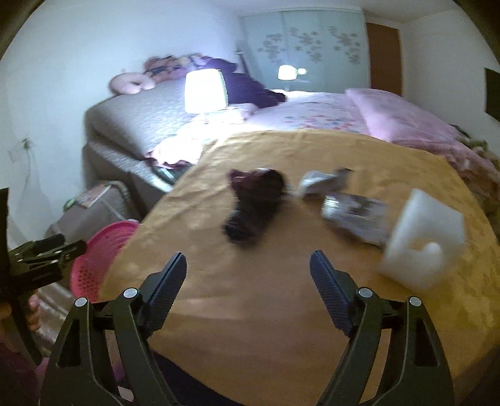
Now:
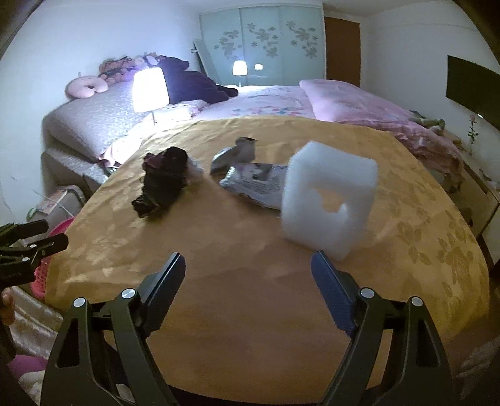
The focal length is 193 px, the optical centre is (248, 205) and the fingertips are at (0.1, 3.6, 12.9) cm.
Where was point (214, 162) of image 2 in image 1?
[308, 188]
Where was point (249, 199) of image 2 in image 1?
[350, 233]
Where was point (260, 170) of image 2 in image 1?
[358, 204]
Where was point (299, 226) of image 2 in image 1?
[398, 266]
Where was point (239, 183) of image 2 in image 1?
[343, 218]
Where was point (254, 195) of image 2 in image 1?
[355, 229]
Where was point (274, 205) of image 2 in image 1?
[372, 241]
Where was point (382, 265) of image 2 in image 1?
[445, 298]
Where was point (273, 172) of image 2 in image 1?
[371, 208]
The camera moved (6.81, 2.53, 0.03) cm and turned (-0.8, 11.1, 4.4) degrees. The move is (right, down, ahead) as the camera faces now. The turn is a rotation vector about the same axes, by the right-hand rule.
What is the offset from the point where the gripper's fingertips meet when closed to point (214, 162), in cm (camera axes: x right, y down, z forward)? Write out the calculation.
Match in image 1: (308, 188)
Lens distortion: small
With the camera's turn undone = (308, 188) rotated by (0.8, -11.1, -4.4) degrees = (267, 183)
Shift in x = 267 - 214 = 53 px
Pixels from centre = 267 - 248 = 19 px
Depth = (focal length * move right - pixels from centre * move ahead) / shift = (193 * 6.81 - 19 * 0.03) / 53 = (1314.33 - 0.57) / 53 = 1313.76 / 53 = 24.8 cm
Right of the camera ~ -4.5 cm
Down from the camera ~ -5.7 cm
Offset = (right, down, depth) - fingertips = (-4.5, -5.7, 24.8) - (0.1, 3.6, 12.9) = (-4.6, -9.3, 11.9) cm
If I closed now, would that point be between the fingertips? no
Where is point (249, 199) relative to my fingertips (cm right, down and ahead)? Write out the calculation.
Match in image 1: (350, 233)
Lens distortion: too large to triangulate
Depth by eye ~ 19.8 cm
Right of the camera = (x - centre x) * depth / focal length = (249 - 248) * 19.8 / 193 = 0.1 cm
Down from the camera = (y - centre y) * depth / focal length = (199 - 205) * 19.8 / 193 = -0.6 cm
Offset = (right, down, depth) - fingertips = (0.1, -0.6, 19.8) - (0.1, 3.6, 12.9) = (0.0, -4.2, 6.9) cm
If I closed now, would that point be between the fingertips? no
